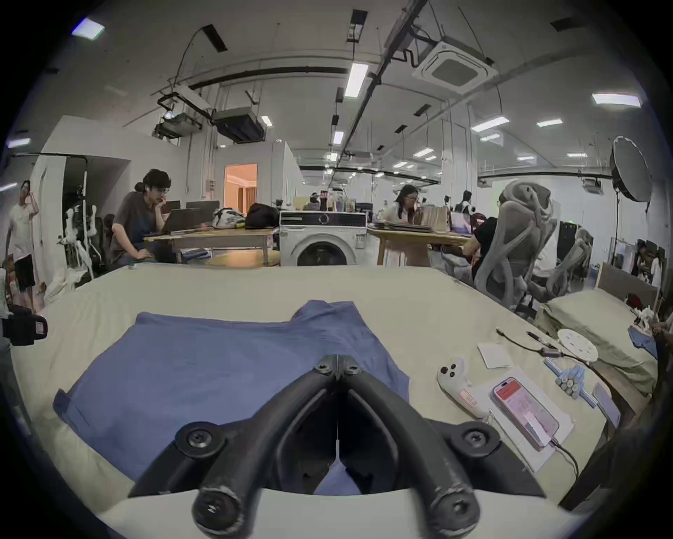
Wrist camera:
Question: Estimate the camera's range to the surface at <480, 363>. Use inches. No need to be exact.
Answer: About 13 in

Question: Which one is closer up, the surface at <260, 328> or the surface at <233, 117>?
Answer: The surface at <260, 328>

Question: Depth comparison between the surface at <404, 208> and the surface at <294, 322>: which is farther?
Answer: The surface at <404, 208>

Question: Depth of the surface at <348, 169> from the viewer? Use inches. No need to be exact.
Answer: About 292 in

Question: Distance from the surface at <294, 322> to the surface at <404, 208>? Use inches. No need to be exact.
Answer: About 79 in

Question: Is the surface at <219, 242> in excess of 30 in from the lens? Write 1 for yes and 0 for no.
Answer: 1

